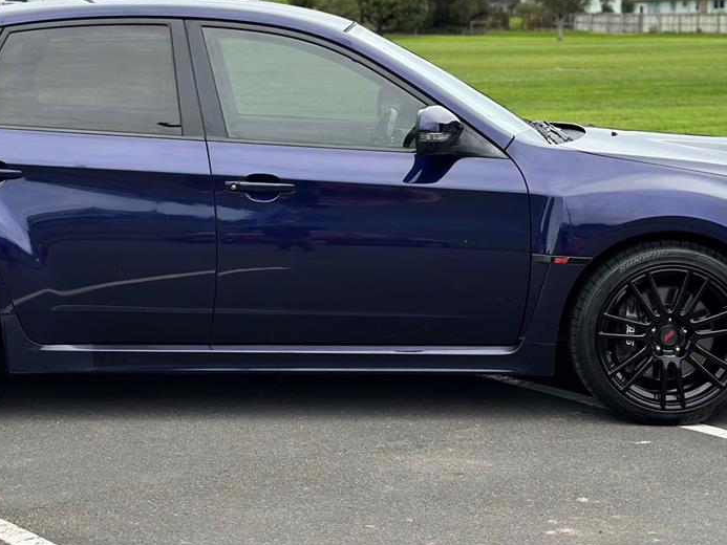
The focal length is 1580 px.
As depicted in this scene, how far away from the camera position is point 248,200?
602 centimetres

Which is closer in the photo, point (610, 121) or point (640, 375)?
point (640, 375)

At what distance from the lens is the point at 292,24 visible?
6210 millimetres

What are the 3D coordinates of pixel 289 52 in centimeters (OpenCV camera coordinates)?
(-29, -87, 622)

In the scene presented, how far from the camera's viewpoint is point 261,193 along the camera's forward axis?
6017 mm

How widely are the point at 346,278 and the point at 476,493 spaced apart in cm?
111

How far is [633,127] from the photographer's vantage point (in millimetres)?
20454

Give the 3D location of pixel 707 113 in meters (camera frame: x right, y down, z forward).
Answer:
(4.85, -2.25, 22.67)

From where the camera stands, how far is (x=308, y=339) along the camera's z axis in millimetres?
6134

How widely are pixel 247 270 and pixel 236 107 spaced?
652 mm

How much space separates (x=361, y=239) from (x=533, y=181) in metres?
0.71

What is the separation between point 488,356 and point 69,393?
1.81 metres

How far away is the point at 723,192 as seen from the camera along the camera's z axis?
623 centimetres

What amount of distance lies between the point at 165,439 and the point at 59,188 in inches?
41.2

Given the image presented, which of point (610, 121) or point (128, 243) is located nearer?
point (128, 243)

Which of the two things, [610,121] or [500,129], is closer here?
[500,129]

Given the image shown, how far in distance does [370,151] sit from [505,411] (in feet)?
4.00

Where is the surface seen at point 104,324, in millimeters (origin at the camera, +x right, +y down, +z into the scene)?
(-1005, 202, 6094)

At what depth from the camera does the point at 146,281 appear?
605cm

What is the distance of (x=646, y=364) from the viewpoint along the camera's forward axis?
622 centimetres

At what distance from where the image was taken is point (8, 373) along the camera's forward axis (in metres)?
6.50
